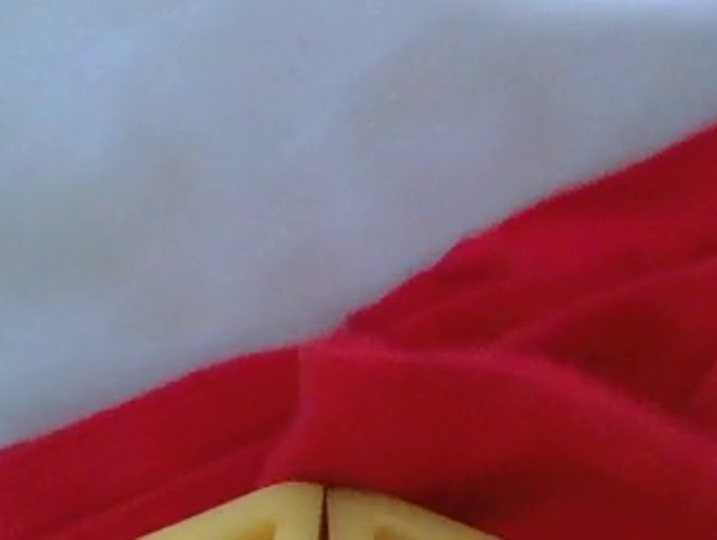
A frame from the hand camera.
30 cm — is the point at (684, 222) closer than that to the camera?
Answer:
Yes.
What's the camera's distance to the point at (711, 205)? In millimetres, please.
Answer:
Approximately 126 mm.
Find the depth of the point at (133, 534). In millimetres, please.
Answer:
Close to 112 mm.
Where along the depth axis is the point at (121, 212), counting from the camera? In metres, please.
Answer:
That's 0.118 m.
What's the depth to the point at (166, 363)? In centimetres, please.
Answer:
Somewhere near 12.1 cm.
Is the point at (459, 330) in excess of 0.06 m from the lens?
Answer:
Yes.
